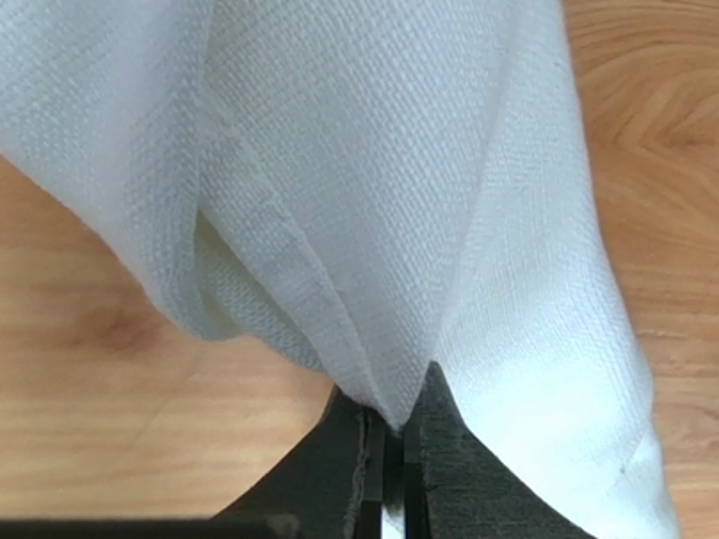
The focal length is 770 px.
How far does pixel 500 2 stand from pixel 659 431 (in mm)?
156

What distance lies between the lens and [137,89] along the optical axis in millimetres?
113

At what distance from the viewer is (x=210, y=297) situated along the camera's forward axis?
13.4 centimetres

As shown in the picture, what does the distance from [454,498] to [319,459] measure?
2.0 cm

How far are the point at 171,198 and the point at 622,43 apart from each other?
9.2 centimetres

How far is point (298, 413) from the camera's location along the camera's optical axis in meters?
0.181

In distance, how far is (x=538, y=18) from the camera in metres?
0.129

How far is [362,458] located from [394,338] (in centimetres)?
3.3

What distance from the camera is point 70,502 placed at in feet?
0.583

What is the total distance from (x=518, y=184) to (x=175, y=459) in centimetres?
10.1

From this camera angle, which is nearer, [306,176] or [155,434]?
[306,176]

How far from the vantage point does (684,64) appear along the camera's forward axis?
0.155 m

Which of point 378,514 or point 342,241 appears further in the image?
point 342,241

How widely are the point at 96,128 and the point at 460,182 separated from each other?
0.055m

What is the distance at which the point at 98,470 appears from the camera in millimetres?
175

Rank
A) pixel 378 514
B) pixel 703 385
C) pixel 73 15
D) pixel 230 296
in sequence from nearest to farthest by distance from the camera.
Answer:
pixel 378 514 → pixel 73 15 → pixel 230 296 → pixel 703 385

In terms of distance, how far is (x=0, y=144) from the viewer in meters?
0.119

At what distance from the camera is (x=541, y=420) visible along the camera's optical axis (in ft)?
0.582

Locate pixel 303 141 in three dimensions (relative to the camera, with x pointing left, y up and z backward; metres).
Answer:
(0.008, 0.019, -0.116)

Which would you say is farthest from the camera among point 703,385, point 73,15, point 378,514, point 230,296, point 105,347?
point 703,385

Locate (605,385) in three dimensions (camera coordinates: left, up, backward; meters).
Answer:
(-0.058, -0.027, -0.178)

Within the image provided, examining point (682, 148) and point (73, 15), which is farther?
point (682, 148)

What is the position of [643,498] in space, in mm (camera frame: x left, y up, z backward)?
(-80, -65, -210)
